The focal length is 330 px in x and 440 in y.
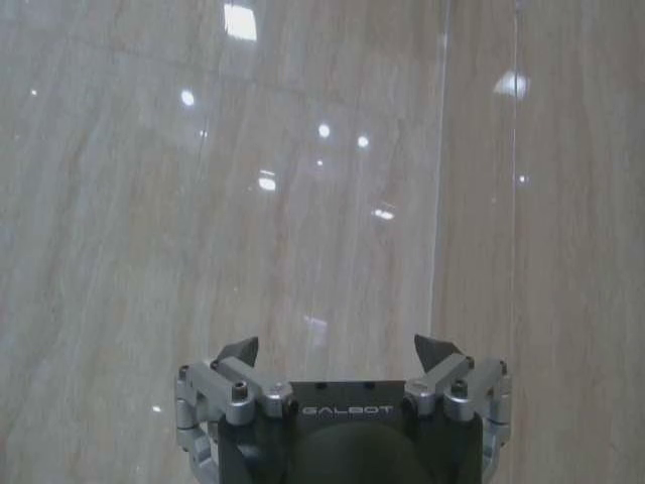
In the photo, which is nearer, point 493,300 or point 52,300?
point 493,300

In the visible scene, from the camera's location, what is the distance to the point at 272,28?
0.740 metres

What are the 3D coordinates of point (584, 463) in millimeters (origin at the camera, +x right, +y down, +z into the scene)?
(214, 135, 267)

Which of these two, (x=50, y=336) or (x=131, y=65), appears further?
(x=131, y=65)

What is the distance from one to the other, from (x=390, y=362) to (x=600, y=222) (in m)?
0.384

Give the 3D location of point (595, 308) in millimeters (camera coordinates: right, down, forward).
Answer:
(233, 40, 279)

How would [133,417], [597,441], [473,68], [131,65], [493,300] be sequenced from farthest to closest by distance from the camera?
[131,65] > [473,68] > [133,417] > [493,300] > [597,441]

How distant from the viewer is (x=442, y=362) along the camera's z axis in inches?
6.24

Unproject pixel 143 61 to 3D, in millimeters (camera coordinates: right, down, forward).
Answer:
(-391, -299, 705)

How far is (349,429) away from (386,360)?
1.665 ft

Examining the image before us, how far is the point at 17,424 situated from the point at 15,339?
0.109 meters

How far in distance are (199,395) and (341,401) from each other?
6.6 cm

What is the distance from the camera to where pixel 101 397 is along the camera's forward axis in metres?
0.567

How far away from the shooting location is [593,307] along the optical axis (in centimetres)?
28.2

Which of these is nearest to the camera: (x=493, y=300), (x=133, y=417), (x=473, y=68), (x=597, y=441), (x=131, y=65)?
(x=597, y=441)

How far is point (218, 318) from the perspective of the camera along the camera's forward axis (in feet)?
1.975

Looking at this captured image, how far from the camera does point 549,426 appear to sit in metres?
0.308

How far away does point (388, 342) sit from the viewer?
24.12 inches

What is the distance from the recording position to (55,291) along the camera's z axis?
0.595 metres

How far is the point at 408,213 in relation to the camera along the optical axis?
26.15 inches

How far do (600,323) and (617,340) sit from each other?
0.061 feet

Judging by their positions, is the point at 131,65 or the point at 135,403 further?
the point at 131,65

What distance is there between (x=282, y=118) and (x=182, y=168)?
0.712ft
